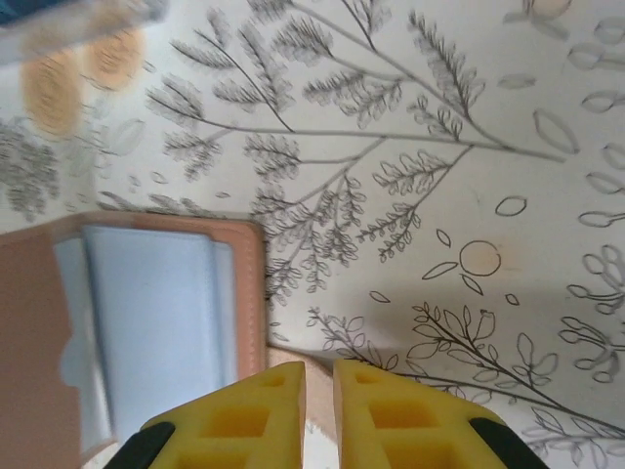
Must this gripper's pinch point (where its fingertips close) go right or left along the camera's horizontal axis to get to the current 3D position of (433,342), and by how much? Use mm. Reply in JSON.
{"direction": "right", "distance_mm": 29}

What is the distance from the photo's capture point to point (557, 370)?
0.086 metres

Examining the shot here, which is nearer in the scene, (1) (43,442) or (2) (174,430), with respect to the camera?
(2) (174,430)

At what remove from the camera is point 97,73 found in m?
0.139

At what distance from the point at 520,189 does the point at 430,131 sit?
2.4 centimetres

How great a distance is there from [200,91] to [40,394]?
0.117 m

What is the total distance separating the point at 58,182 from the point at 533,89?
17.9 cm

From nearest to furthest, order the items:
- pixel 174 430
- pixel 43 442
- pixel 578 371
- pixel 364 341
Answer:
pixel 174 430, pixel 578 371, pixel 364 341, pixel 43 442

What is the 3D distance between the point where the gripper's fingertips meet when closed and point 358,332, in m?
0.020

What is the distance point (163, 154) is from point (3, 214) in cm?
12.4

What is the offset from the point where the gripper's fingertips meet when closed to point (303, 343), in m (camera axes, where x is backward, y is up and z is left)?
(-0.025, 0.002, 0.005)

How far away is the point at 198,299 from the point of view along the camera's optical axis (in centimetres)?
12.8

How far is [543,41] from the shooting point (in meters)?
0.076

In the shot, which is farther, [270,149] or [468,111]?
[270,149]

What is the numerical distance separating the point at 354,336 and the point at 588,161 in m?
0.071

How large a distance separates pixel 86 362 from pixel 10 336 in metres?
0.033

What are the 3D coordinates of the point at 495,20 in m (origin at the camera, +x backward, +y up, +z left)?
(-0.079, 0.045, -0.038)

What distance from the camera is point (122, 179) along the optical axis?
14.4 centimetres

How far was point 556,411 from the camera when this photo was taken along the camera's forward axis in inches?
3.46

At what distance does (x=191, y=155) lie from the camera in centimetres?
12.5

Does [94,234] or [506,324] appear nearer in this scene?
[506,324]

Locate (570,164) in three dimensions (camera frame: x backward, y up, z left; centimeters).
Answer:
(-7.8, 1.4, -5.3)

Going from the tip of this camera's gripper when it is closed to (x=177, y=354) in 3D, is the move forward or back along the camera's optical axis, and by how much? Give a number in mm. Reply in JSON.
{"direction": "forward", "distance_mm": 43}

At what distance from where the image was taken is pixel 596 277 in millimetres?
79

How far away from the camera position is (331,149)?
0.334 ft

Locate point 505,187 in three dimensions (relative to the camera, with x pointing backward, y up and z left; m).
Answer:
(-0.084, 0.010, -0.042)

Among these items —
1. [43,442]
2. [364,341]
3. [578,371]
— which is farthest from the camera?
[43,442]
